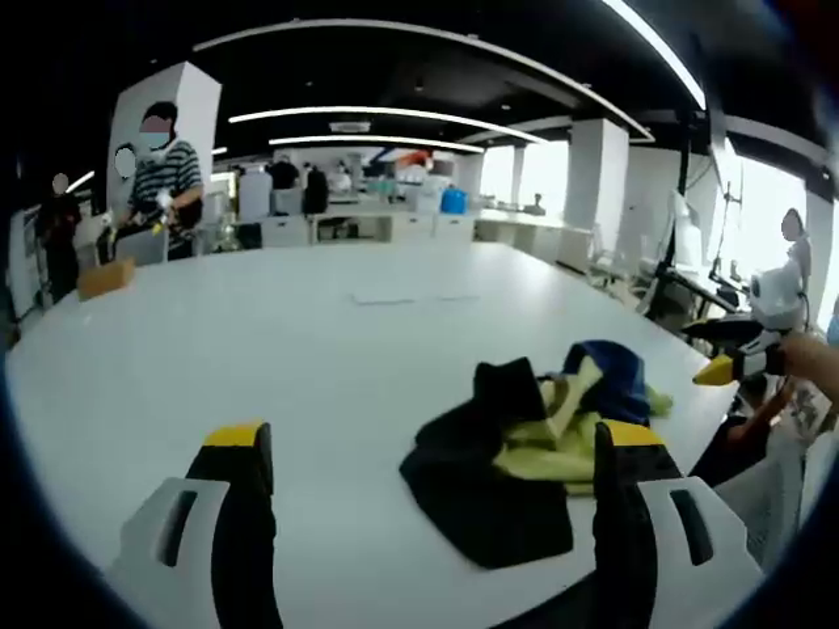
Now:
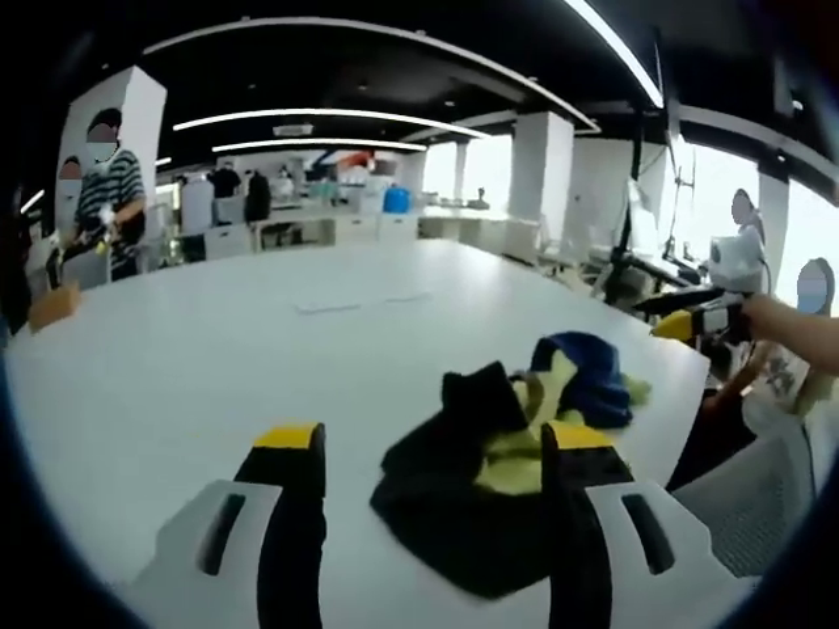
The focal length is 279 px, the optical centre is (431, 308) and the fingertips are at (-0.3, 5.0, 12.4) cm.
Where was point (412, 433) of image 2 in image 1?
[445, 414]
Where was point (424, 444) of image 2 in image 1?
[454, 425]
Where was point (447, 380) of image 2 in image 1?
[480, 369]
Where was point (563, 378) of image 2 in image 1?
[587, 381]
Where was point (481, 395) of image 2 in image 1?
[509, 386]
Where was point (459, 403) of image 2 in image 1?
[489, 391]
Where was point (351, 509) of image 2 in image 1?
[383, 475]
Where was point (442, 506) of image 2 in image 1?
[461, 480]
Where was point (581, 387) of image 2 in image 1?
[605, 392]
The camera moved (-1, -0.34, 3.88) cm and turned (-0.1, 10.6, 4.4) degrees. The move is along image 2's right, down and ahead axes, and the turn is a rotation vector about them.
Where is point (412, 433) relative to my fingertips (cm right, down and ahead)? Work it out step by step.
Match in image 1: (445, 414)
Lens distortion: too large to triangulate
Estimated depth ≈ 25.3 cm
Right of the camera ≈ -1.9 cm
Down from the camera ≈ 12.2 cm
Offset = (right, down, depth) - fingertips = (-1.9, 12.2, 25.3) - (-0.3, 5.0, 12.4) = (-1.6, 7.2, 12.9) cm
Would the fingertips close on that exact spot? no
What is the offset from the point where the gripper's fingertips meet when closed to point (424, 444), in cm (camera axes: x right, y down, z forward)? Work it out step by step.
Match in image 1: (454, 425)
Lens distortion: too large to triangulate
Estimated depth ≈ 23.7 cm
Right of the camera ≈ -0.7 cm
Down from the camera ≈ 12.7 cm
Offset = (right, down, depth) - fingertips = (-0.7, 12.7, 23.7) - (-0.3, 5.0, 12.4) = (-0.4, 7.7, 11.3) cm
Would the fingertips close on that exact spot? no
